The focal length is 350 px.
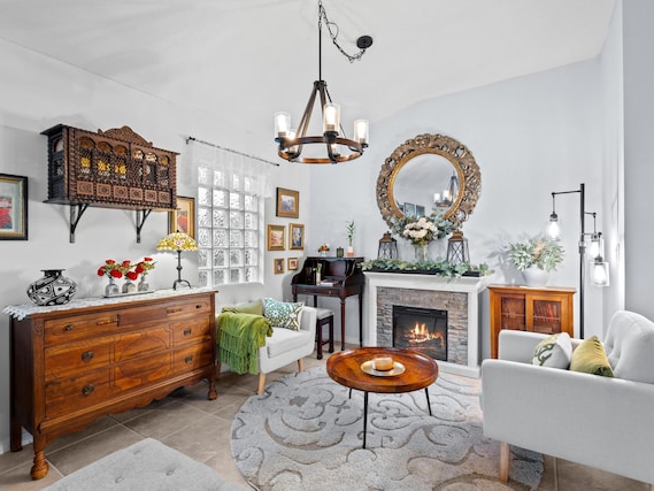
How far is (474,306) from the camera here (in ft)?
12.1

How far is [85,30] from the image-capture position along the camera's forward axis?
2471mm

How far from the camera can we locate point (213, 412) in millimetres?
2938

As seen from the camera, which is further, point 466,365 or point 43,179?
point 466,365

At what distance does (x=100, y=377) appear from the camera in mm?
2470

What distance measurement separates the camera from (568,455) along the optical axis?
181 cm

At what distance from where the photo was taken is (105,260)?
297cm

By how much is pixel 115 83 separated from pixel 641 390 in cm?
408

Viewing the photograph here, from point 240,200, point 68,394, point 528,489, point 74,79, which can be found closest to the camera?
point 528,489

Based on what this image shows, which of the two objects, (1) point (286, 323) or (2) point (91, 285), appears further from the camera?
(1) point (286, 323)

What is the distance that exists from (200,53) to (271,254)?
7.79 feet

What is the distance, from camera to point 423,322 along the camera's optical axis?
4.07 m

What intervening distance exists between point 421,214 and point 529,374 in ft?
8.67

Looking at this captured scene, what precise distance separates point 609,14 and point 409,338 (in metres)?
3.51

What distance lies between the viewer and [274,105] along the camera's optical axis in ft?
12.5

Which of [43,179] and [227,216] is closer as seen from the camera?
[43,179]

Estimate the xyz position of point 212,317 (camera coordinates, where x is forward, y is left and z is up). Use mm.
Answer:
(3246, 1038, -657)

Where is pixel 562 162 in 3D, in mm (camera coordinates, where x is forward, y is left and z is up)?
(3584, -2423, 849)

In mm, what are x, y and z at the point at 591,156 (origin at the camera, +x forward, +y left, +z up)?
(3446, -2619, 875)

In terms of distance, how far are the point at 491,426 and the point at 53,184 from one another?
3.31 m

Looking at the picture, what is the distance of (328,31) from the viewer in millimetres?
2901

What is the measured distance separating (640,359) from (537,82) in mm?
3112

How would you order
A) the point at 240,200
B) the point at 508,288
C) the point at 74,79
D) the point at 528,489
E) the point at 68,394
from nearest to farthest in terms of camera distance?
the point at 528,489 < the point at 68,394 < the point at 74,79 < the point at 508,288 < the point at 240,200
